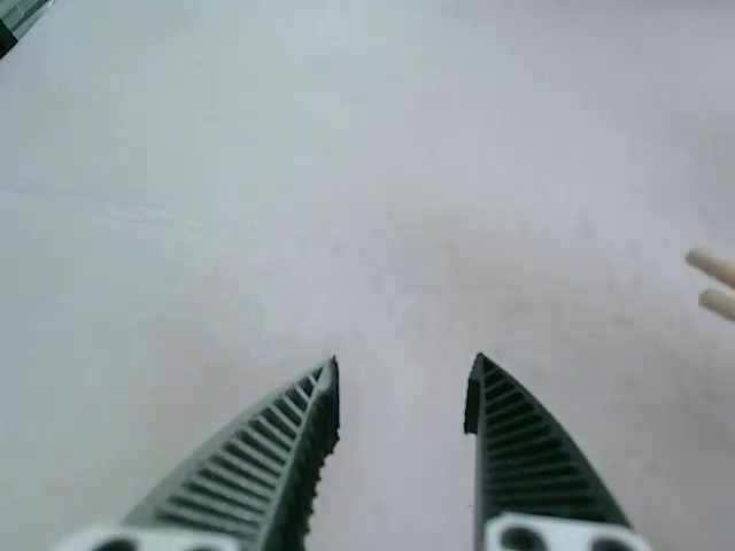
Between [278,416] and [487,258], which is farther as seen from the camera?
[487,258]

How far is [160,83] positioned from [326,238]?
14.7cm

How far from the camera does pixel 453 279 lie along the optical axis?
0.22 meters

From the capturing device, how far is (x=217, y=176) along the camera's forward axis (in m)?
0.26

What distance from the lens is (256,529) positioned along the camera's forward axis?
3.05 inches

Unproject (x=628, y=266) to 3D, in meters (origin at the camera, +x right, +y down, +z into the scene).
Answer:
(0.112, -0.001, 0.214)

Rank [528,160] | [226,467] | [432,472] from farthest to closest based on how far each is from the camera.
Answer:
[528,160]
[432,472]
[226,467]

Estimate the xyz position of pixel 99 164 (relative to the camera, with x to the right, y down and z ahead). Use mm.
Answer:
(-134, -55, 275)

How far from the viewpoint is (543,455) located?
9.1 centimetres

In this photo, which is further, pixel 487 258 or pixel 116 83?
pixel 116 83

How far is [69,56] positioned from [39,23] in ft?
0.15

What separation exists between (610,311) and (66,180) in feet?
0.87

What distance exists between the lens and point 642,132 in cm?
24.3

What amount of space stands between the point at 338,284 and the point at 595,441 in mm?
115

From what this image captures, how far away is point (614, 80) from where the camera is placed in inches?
10.17

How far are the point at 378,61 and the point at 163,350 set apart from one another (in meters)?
0.18

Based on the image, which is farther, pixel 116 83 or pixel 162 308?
pixel 116 83

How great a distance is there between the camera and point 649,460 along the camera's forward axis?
7.13 inches

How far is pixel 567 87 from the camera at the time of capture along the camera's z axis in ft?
0.85

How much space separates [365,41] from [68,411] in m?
0.24

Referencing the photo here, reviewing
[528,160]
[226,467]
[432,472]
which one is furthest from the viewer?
[528,160]

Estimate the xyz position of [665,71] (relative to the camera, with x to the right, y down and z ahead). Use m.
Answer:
(0.152, -0.097, 0.257)

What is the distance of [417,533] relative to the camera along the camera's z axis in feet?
0.59
